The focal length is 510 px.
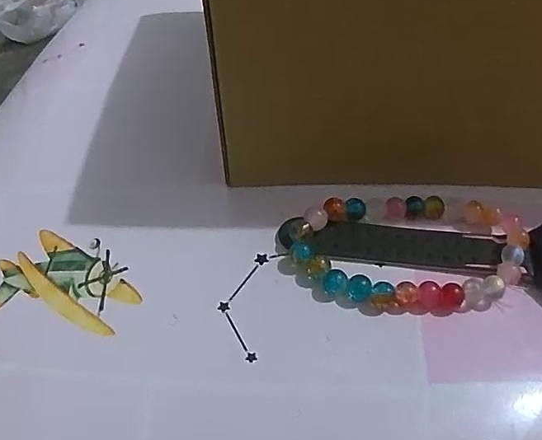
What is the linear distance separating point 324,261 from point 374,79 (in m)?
0.077

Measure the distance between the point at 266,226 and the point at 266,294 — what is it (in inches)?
1.42

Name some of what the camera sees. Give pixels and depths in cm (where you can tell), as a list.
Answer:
- open cardboard box [474,111]: 20.5 cm
- multicoloured bead bracelet [392,292]
- white table [177,400]: 16.8 cm

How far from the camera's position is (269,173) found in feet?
0.765

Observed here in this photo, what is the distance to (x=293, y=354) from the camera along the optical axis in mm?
179

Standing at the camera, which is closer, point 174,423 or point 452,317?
point 174,423

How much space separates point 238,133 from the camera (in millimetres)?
217

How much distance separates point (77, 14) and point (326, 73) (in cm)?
31.1

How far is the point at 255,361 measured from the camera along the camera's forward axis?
0.178 meters

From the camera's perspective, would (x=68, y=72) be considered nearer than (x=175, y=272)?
No

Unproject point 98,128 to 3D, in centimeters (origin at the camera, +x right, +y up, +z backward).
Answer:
(-9.8, 5.6, -27.8)

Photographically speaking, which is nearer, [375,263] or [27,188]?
[375,263]

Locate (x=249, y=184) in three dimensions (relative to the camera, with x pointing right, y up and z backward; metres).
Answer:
(-0.010, 0.017, -0.238)

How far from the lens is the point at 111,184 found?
0.244 metres

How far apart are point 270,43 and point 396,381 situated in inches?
5.21

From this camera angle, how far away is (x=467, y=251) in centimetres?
20.5

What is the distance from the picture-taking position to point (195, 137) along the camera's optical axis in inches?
10.51

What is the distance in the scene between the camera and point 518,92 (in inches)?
7.67
